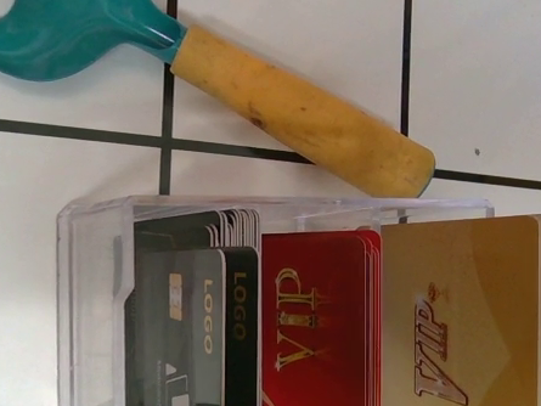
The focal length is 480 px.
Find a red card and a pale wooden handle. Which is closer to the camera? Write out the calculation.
Red card: pixel (320, 308), depth ~ 12.7 cm
Pale wooden handle: pixel (347, 141), depth ~ 16.6 cm
Comparison: 12.7 < 16.6
Closer to the camera: red card
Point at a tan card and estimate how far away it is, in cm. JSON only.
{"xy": [462, 387], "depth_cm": 12.8}
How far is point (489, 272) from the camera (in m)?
0.122
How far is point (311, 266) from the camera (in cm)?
13.0
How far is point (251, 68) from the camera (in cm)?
15.9
